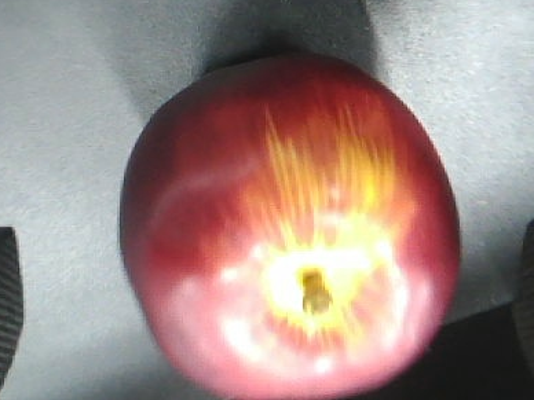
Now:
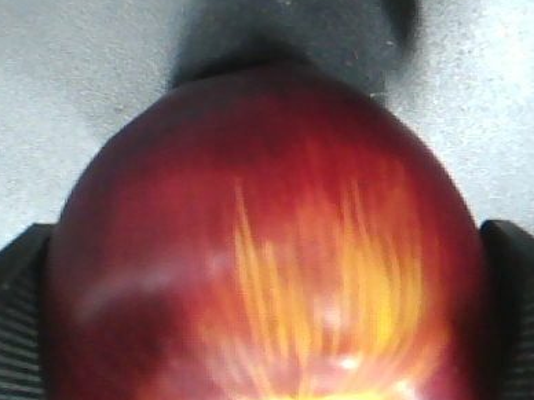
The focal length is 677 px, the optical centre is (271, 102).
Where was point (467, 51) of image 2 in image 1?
[427, 33]
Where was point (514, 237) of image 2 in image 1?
on the gripper
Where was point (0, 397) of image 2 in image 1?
on the gripper
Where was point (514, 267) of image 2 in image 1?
on the gripper
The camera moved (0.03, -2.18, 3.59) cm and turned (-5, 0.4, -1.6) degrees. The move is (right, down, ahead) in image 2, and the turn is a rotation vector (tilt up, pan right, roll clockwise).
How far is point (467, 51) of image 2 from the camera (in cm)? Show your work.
Match in image 1: (427, 33)
Lens distortion: small
Without the rotation = (427, 33) rotated by (5, -0.4, 1.6) degrees = (427, -23)
Shift in y = -23 − 51 = -74 px
Pixels from centre = -23 − 102 = -125 px
Depth = (focal length × move down − pixels from centre × move ahead) ÷ shift = (677 × (-2.18) − (-125) × 3.59) ÷ (-74) = (-1475.86 − (-448.75)) ÷ (-74) = -1027.11 ÷ (-74) = 13.9 cm
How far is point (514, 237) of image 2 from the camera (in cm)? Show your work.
Match in image 1: it moves with the camera, so can't triangulate
Depth ≈ 10.8 cm
